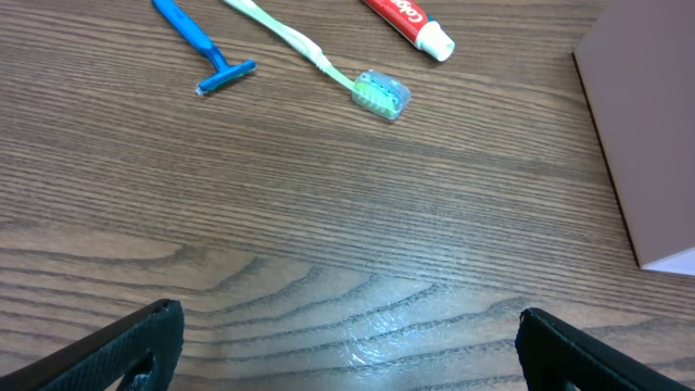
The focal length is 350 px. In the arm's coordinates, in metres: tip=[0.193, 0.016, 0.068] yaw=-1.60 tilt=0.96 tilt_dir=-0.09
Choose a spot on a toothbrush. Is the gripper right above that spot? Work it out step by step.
Toothbrush: pixel (315, 54)
Spot straight below the gripper: (329, 350)
Offset right in the picture: about -0.017 m
Offset up in the picture: about 0.189 m
Picture right, in the arm's axes = (cos(yaw), sin(yaw)) = (cos(-1.60), sin(-1.60)) = (-0.029, -1.000)
Picture up, in the arm's axes = (-sin(yaw), cos(yaw)) = (1.000, -0.029)
Move = offset right * picture right + offset up * picture up = -0.017 * (-0.029, -1.000) + 0.189 * (1.000, -0.029) = (0.189, 0.012) m
Target = tip + move = (0.193, 0.016) + (0.189, 0.012) = (0.382, 0.028) m
Length of the move = sqrt(0.189^2 + 0.012^2) = 0.189 m
Lined up (within 0.02 m)? 0.189 >= 0.02, so no
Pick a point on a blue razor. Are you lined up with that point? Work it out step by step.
Blue razor: pixel (201, 43)
Spot straight below the gripper: (329, 350)
Offset right in the picture: about -0.091 m
Offset up in the picture: about 0.182 m
Picture right, in the arm's axes = (cos(yaw), sin(yaw)) = (cos(-1.60), sin(-1.60)) = (-0.029, -1.000)
Picture up, in the arm's axes = (-sin(yaw), cos(yaw)) = (1.000, -0.029)
Move = offset right * picture right + offset up * picture up = -0.091 * (-0.029, -1.000) + 0.182 * (1.000, -0.029) = (0.185, 0.086) m
Target = tip + move = (0.193, 0.016) + (0.185, 0.086) = (0.378, 0.102) m
Length of the move = sqrt(0.185^2 + 0.086^2) = 0.204 m
Lined up (within 0.02 m)? 0.204 >= 0.02, so no
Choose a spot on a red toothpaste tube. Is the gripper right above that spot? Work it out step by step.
Red toothpaste tube: pixel (411, 22)
Spot straight below the gripper: (329, 350)
Offset right in the picture: about 0.052 m
Offset up in the picture: about 0.223 m
Picture right, in the arm's axes = (cos(yaw), sin(yaw)) = (cos(-1.60), sin(-1.60)) = (-0.029, -1.000)
Picture up, in the arm's axes = (-sin(yaw), cos(yaw)) = (1.000, -0.029)
Move = offset right * picture right + offset up * picture up = 0.052 * (-0.029, -1.000) + 0.223 * (1.000, -0.029) = (0.221, -0.058) m
Target = tip + move = (0.193, 0.016) + (0.221, -0.058) = (0.414, -0.042) m
Length of the move = sqrt(0.221^2 + (-0.058)^2) = 0.228 m
Lined up (within 0.02 m)? 0.228 >= 0.02, so no
